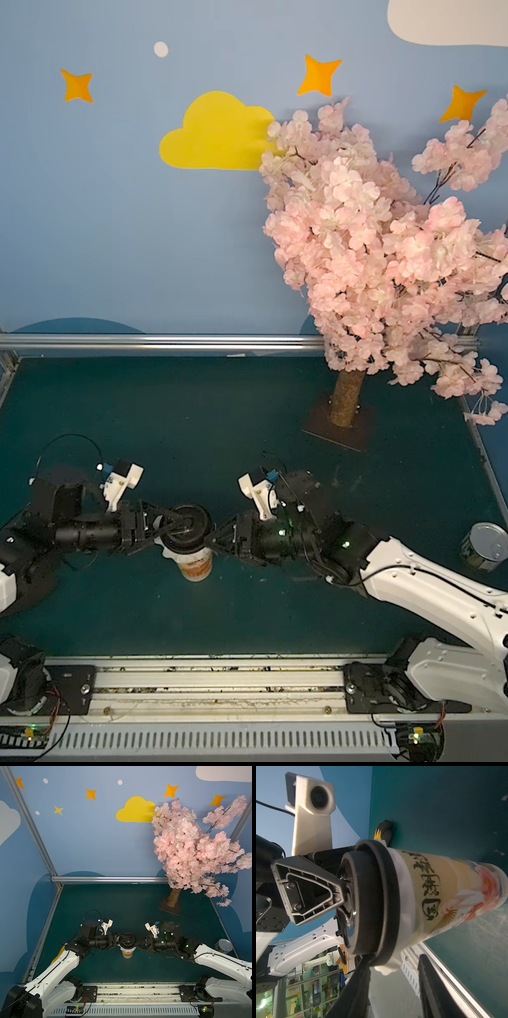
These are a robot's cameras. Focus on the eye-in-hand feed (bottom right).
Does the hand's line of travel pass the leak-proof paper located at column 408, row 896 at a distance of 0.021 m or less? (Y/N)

N

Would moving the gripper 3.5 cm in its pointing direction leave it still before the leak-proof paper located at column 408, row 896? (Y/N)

N

